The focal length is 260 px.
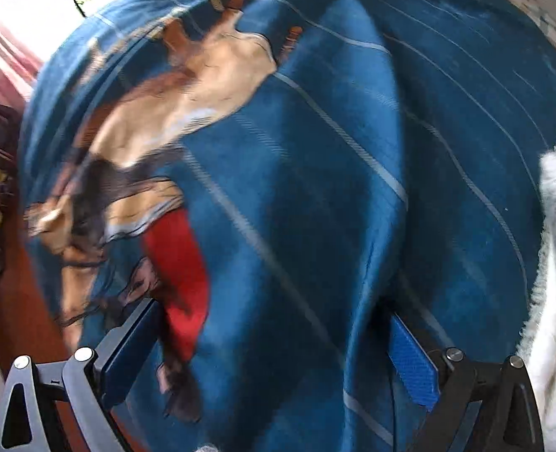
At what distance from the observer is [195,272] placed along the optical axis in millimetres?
109

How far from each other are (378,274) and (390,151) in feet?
0.192

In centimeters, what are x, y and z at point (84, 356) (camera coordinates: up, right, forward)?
(-4.3, -6.3, 5.8)

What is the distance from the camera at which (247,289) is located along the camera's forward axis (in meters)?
0.104

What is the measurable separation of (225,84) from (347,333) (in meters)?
0.141

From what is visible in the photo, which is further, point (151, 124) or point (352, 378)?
point (151, 124)

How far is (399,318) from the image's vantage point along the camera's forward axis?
0.090m

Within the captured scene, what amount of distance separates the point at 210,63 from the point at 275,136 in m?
0.070

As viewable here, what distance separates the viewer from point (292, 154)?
115 millimetres

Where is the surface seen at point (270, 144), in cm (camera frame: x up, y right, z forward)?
(3.8, -0.4, 11.6)

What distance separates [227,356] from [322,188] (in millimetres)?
85

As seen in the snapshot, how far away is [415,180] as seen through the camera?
119mm

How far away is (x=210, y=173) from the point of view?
0.378ft

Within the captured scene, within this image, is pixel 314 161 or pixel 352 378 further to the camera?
pixel 314 161

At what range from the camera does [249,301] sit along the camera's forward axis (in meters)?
0.102

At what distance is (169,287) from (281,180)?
70 millimetres

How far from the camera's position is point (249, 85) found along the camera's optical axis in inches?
4.97

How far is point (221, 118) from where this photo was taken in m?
0.122

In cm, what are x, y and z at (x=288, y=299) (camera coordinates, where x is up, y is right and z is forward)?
(-3.1, 0.5, 10.5)

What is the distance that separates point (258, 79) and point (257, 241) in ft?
0.300
